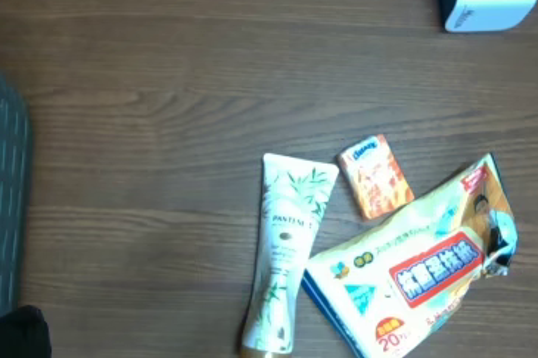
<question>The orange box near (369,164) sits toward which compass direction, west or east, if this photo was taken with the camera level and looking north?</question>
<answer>East</answer>
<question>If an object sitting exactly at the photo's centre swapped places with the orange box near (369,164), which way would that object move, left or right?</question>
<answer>Right</answer>
